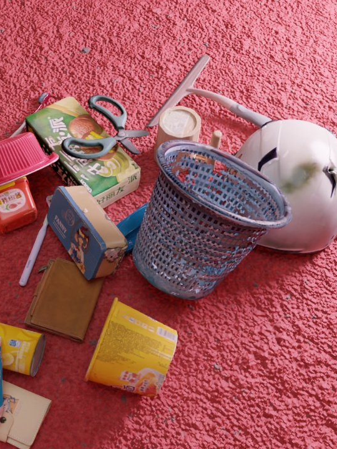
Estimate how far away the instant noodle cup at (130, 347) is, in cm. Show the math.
Opposite edges: (148, 316), (121, 389)
Real span across the line of sight ≈ 12.0 cm
Span in the image = √((148 - 121)² + (389 - 316)²) = 78 px
Focal length ≈ 570 px
Distance from the camera = focal length × real span / span in the image = 570 × 12.0 / 78 = 87.7 cm
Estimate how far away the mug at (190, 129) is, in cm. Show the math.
Opposite edges: (156, 133), (222, 133)
Real span across the line of sight ≈ 12.6 cm
Span in the image = 222 - 156 = 66 px
Distance from the camera = focal length × real span / span in the image = 570 × 12.6 / 66 = 108.8 cm
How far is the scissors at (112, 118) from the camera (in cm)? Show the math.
Opposite edges: (62, 149), (137, 149)
Real span across the line of sight ≈ 14.6 cm
Span in the image = 137 - 62 = 75 px
Distance from the camera = focal length × real span / span in the image = 570 × 14.6 / 75 = 111.0 cm
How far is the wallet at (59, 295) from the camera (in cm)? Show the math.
Opposite edges: (73, 262), (48, 332)
Real span across the line of sight ≈ 12.6 cm
Span in the image = √((73 - 48)² + (332 - 262)²) = 74 px
Distance from the camera = focal length × real span / span in the image = 570 × 12.6 / 74 = 97.1 cm
